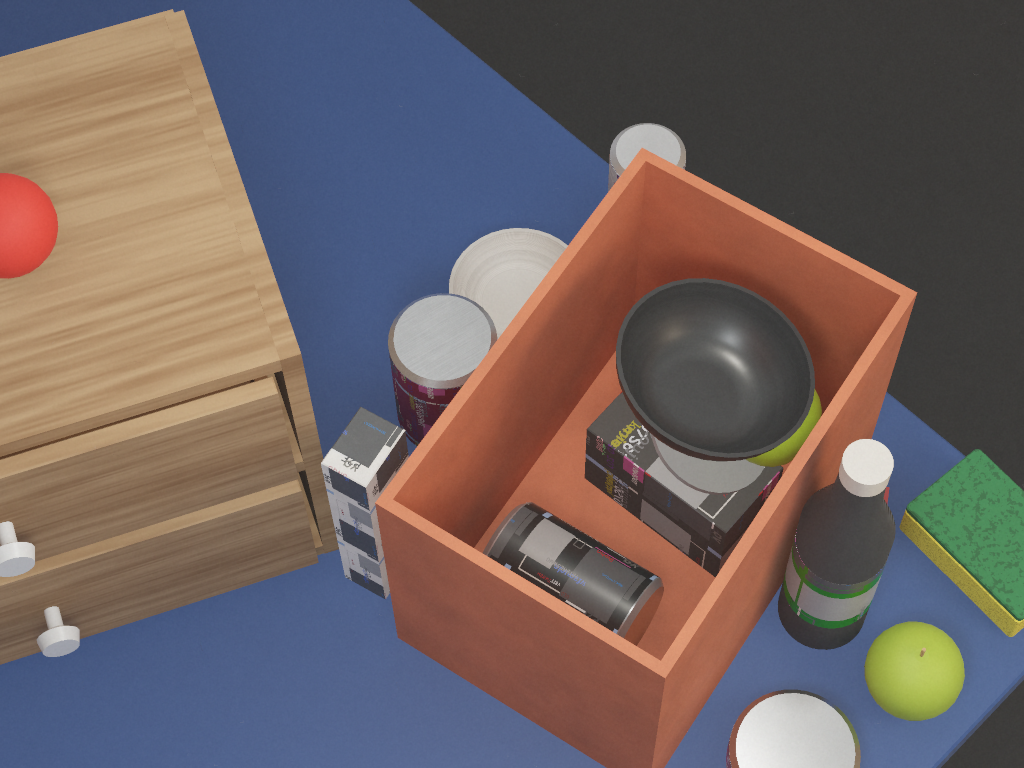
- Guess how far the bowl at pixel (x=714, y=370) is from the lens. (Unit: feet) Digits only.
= 4.4
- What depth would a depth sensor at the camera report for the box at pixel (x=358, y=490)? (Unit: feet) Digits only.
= 4.2
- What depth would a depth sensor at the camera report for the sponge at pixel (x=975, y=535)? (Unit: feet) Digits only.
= 4.6
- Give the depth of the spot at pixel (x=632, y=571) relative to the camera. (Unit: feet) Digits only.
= 4.5
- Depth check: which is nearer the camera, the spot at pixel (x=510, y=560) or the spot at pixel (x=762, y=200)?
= spot at pixel (x=510, y=560)
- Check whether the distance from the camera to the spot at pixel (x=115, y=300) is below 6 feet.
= Yes
